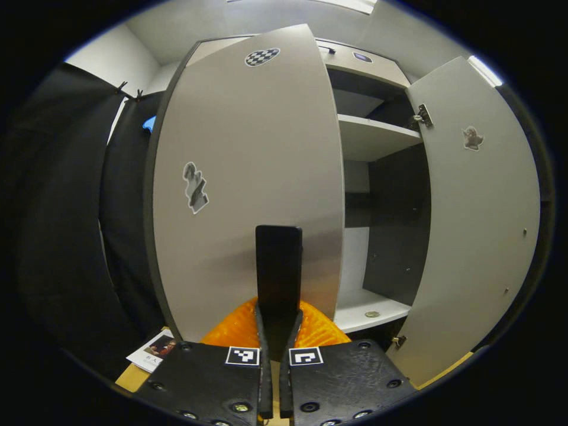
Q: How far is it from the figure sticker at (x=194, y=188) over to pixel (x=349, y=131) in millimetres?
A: 292 mm.
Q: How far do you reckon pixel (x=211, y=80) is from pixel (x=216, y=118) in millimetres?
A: 86 mm.
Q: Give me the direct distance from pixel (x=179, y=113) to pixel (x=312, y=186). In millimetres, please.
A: 208 mm.
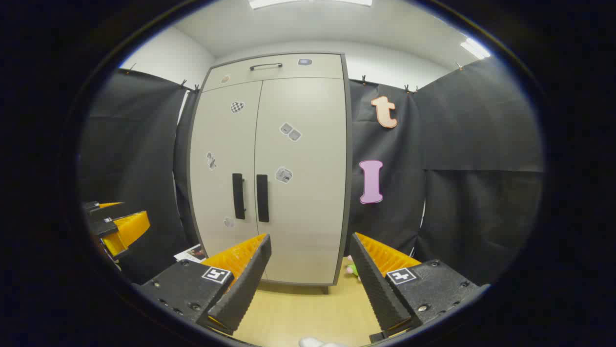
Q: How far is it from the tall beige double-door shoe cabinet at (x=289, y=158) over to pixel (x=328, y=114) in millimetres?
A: 157 mm.
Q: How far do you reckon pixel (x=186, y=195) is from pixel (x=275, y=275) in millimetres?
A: 840 mm.
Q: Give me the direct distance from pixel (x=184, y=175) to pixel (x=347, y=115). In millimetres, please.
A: 1022 mm.
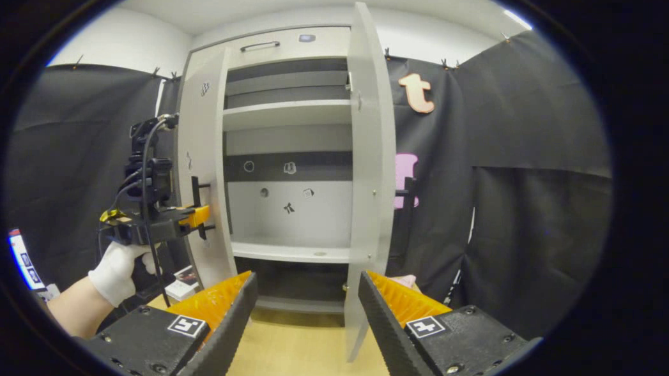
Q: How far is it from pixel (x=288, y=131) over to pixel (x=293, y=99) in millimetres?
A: 131 mm.
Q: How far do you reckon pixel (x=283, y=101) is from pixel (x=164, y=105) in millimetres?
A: 710 mm.
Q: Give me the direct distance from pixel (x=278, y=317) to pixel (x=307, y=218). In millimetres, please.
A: 433 mm.
